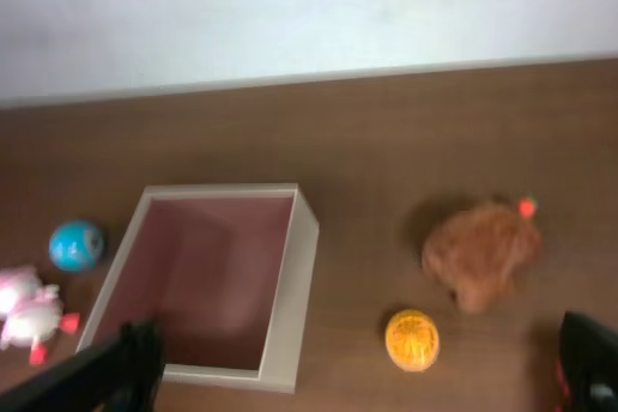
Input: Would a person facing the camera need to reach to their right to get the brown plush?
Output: No.
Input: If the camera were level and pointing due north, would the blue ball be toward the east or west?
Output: West.
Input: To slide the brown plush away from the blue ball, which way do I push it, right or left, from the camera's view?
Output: Right.
